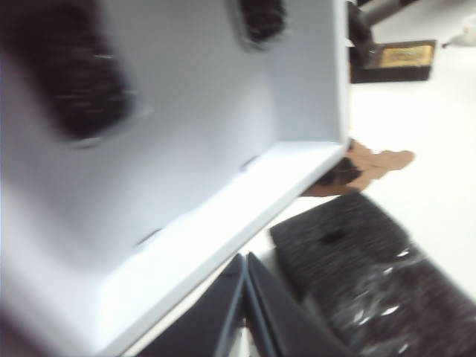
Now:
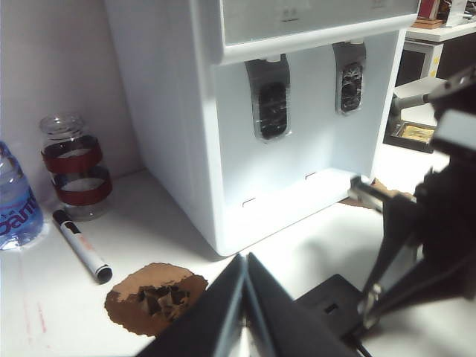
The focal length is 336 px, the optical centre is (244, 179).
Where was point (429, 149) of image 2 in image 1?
[422, 75]
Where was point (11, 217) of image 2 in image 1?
out of view
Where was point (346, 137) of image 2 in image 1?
[288, 88]
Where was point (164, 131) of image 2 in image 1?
out of view
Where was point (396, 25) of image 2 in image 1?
out of view
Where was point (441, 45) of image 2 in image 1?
out of view
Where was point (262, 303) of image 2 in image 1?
on the gripper
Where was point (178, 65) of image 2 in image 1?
out of view
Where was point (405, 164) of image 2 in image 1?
[395, 106]
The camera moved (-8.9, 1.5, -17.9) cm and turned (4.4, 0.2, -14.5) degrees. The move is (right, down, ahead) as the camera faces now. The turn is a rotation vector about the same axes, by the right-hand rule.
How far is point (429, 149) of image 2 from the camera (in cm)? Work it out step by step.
Same point in image 1: (422, 75)
Lens distortion: small
With the camera's turn undone = (422, 75) rotated by (-4.4, -0.2, 14.5) degrees = (435, 149)
Shift in x = 435 − 429 = 6 px, too small to triangulate
Depth ≈ 55.6 cm
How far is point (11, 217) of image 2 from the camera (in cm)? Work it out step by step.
Same point in image 1: out of view, so can't triangulate
Depth ≈ 39.8 cm
